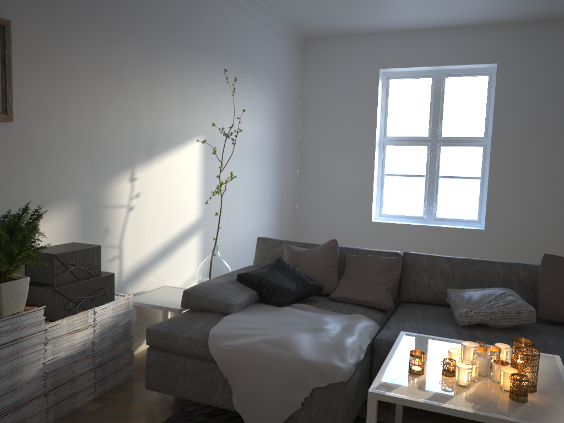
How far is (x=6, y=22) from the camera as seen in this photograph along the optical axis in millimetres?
2263

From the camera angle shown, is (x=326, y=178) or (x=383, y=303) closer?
(x=383, y=303)

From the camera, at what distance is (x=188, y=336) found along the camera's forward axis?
96.6 inches

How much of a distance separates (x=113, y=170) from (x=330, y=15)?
2941 millimetres

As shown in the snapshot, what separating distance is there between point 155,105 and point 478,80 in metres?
3.65

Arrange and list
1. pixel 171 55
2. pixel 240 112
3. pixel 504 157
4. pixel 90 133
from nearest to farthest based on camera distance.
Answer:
pixel 90 133 < pixel 171 55 < pixel 240 112 < pixel 504 157

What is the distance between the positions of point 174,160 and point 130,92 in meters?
0.64

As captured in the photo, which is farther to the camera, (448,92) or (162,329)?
(448,92)

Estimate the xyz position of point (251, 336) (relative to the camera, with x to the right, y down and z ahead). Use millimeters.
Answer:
(-148, 579, 2415)

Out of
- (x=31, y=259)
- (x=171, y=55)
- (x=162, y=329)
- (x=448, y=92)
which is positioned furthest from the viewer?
(x=448, y=92)

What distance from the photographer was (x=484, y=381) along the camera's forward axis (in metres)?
1.82

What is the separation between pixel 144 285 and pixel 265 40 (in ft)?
9.13

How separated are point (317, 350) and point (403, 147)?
387 centimetres

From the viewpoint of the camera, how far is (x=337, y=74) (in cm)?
563

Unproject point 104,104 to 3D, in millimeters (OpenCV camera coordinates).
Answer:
(-1053, -681, 2896)

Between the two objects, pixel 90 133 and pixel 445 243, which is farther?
pixel 445 243

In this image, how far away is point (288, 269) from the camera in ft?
10.4

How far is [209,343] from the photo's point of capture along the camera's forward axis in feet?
7.83

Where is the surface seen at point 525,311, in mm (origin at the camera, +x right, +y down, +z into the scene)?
(1283, 486, 2571)

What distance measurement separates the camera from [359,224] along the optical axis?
224 inches

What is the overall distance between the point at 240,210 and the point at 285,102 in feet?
4.96

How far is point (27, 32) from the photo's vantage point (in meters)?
2.39

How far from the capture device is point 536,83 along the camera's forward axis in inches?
192
